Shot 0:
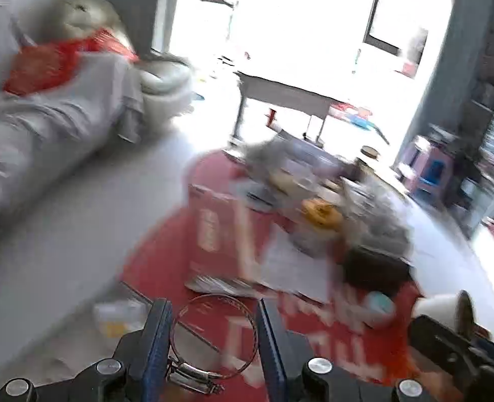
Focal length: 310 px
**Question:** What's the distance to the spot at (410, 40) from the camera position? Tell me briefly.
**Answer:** Approximately 10.5 feet.

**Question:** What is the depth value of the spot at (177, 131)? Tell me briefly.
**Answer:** 7.4 feet, roughly.

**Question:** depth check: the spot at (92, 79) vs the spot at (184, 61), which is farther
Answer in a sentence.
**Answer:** The spot at (184, 61), it's more distant.

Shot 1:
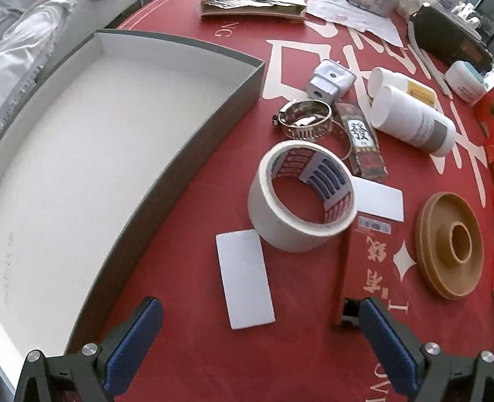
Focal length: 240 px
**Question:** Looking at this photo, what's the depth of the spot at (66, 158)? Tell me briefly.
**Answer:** Close to 0.5 feet.

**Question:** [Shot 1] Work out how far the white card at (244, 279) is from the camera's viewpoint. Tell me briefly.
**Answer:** About 0.4 feet.

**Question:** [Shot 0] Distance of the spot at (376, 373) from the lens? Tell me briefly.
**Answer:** Roughly 1.5 feet.

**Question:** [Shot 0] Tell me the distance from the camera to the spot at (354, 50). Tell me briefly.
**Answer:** Somewhere near 11.5 feet.

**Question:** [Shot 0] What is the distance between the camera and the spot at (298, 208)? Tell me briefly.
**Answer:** About 2.4 feet.

